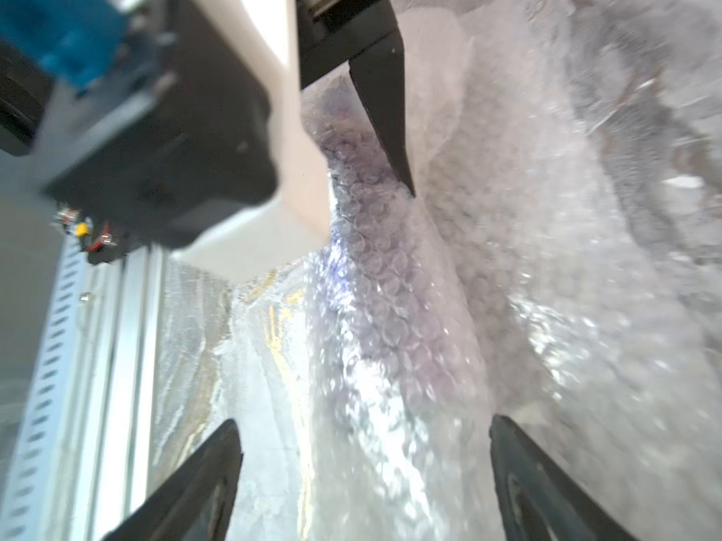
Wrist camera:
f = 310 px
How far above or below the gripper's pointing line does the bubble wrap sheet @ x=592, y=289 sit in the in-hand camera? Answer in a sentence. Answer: The up/down offset of the bubble wrap sheet @ x=592, y=289 from the tool axis, in the gripper's own frame, is 9mm up.
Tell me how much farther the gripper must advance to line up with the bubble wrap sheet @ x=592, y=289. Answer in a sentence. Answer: The approach-axis offset between the TCP and the bubble wrap sheet @ x=592, y=289 is 65mm.
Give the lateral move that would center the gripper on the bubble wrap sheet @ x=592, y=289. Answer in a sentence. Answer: The arm's lateral step to align the jaws with the bubble wrap sheet @ x=592, y=289 is 106mm right.
